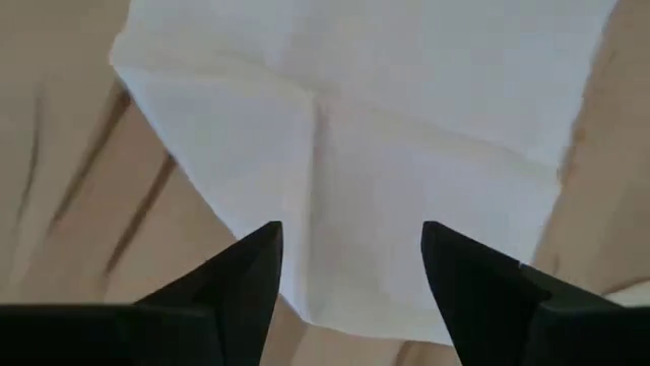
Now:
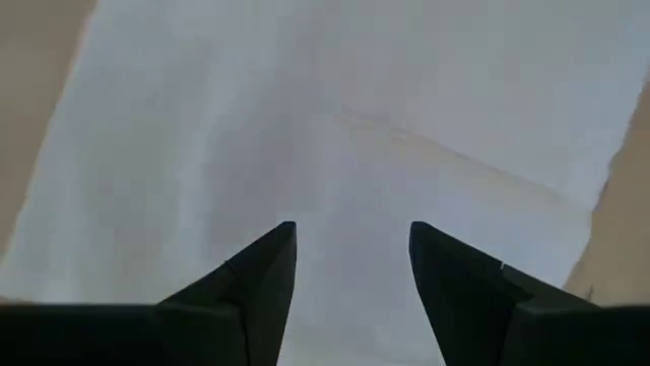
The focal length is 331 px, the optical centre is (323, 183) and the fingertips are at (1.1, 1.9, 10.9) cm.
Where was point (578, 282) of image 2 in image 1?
[545, 252]
